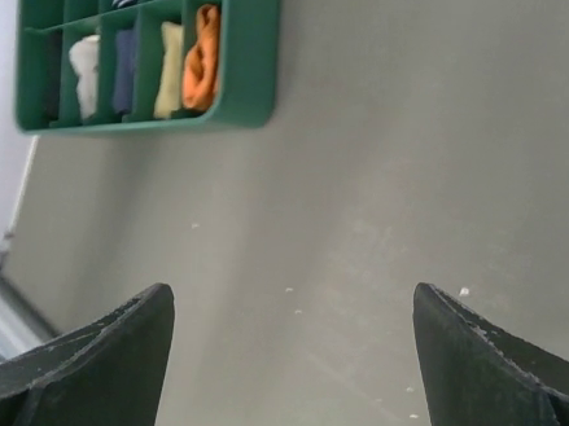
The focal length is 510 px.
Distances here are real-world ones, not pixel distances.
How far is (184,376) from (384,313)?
240 mm

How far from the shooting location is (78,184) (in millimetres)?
646

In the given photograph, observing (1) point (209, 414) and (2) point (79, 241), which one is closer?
(1) point (209, 414)

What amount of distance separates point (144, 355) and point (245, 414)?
1.297 feet

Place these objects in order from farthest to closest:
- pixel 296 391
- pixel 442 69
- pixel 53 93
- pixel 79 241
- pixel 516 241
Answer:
1. pixel 79 241
2. pixel 53 93
3. pixel 296 391
4. pixel 442 69
5. pixel 516 241

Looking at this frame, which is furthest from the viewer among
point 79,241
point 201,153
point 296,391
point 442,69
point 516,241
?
point 79,241

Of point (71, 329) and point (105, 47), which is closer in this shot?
point (105, 47)

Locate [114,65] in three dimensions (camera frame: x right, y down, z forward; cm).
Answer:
(-17.0, -14.8, 52.0)

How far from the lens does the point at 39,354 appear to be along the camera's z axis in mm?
94

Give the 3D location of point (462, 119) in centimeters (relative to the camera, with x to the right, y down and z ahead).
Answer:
(13.2, -6.9, 37.2)

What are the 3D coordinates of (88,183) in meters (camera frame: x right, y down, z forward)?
(-0.240, -0.036, 0.634)

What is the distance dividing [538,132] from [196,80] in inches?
10.81

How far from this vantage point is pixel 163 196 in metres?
0.554

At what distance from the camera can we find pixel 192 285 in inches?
20.71

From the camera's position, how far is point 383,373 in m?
0.403

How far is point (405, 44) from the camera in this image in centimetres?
40.0

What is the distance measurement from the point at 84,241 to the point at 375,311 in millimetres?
394

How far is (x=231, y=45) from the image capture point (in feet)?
1.327

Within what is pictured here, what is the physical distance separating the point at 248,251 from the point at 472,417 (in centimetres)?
39.4

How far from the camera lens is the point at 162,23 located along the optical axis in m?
0.490

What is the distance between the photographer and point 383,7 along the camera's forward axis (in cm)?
41.3

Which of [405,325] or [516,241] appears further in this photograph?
[405,325]

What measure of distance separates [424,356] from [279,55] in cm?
38.4
